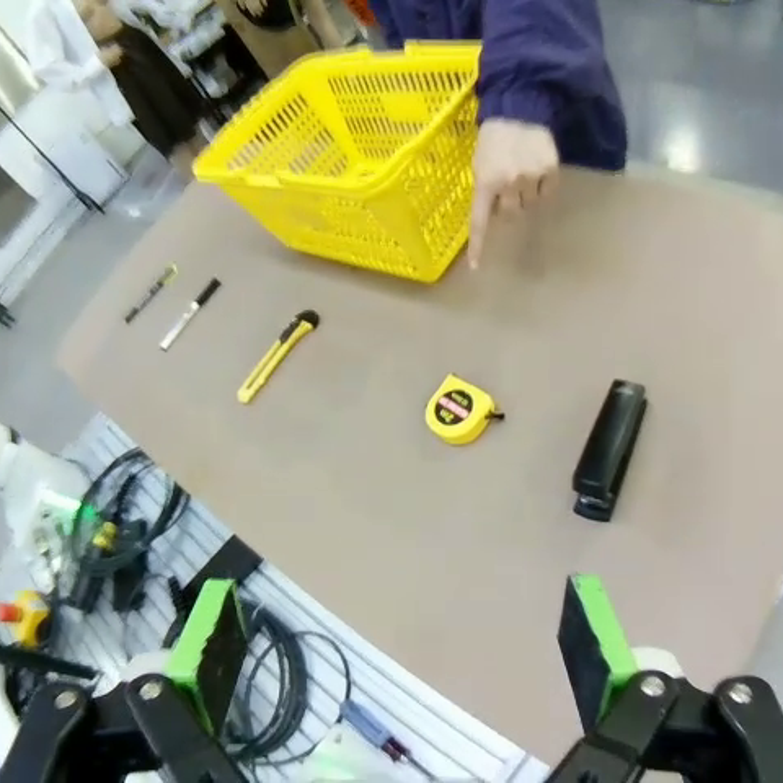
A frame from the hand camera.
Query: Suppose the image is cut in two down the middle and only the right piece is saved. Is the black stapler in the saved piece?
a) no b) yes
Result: b
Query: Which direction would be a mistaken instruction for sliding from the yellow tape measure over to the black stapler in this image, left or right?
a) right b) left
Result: b
